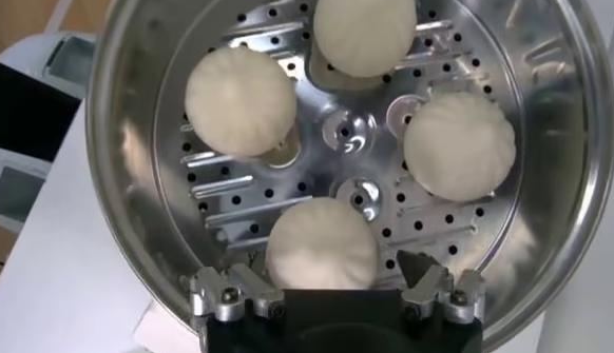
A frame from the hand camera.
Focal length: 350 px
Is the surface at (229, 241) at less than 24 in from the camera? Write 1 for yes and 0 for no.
1
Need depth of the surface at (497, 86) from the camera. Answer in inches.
~10.4 in
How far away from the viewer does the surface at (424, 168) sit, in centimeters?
~23.9 cm
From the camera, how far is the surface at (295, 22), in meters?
~0.272 m
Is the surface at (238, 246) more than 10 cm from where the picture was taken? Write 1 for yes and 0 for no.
1
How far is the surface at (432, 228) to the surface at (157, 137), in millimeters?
~211 mm
